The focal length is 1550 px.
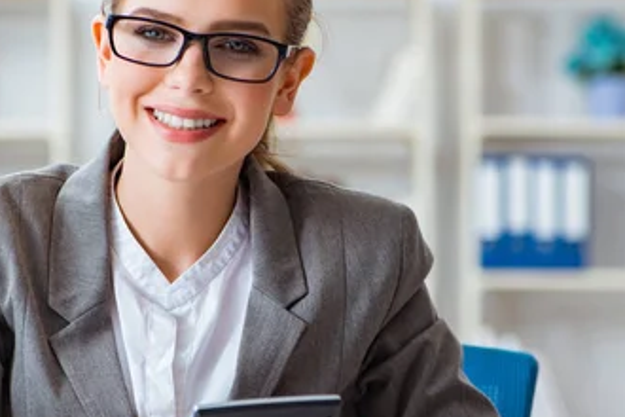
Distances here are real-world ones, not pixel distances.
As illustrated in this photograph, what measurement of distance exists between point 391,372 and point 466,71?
289 cm

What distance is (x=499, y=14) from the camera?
4.72 metres

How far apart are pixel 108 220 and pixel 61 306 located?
14cm

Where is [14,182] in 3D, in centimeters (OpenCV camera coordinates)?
(-32, -3, 166)

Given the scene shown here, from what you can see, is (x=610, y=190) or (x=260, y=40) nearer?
(x=260, y=40)

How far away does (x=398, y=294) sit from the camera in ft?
5.63

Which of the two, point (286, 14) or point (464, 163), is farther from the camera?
point (464, 163)

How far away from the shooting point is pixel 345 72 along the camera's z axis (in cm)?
470

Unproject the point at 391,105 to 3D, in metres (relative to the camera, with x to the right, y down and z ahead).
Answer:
(0.23, -0.30, 4.49)

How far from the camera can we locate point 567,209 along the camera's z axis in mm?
4385

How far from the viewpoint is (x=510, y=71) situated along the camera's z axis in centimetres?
473

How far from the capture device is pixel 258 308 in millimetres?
1622

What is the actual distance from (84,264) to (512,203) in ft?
9.50

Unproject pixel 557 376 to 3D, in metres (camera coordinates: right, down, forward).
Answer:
(0.73, 0.50, 4.64)

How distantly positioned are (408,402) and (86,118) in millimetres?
3119

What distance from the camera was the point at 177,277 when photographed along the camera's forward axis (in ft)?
5.54

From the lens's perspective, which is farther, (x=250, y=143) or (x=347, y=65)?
(x=347, y=65)

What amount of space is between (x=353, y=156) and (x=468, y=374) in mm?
2695

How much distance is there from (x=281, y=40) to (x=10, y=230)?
35 centimetres

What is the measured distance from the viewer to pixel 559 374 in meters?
4.64

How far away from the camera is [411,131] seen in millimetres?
4410
